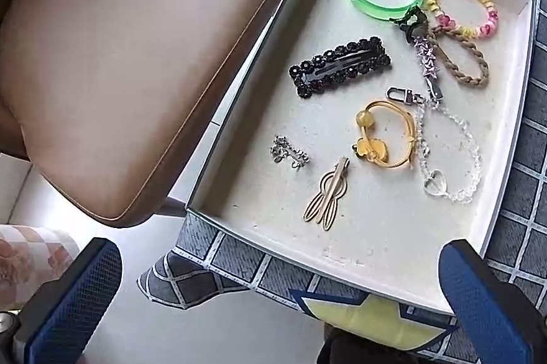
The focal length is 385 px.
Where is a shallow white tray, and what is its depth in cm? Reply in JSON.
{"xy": [512, 105], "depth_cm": 28.0}
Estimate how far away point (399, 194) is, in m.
0.28
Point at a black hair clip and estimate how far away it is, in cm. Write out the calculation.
Location: (341, 67)
Edge pixels: (294, 83), (385, 48)
Apparent span = √((385 − 294)² + (83 − 48)²) = 97 px
Real span ≈ 8.0 cm
Depth = focal length × real span / apparent span = 385 × 8.0 / 97 = 31.8 cm
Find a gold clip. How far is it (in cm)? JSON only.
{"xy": [328, 195], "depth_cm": 28.2}
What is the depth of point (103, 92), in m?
0.45
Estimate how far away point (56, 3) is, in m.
0.50
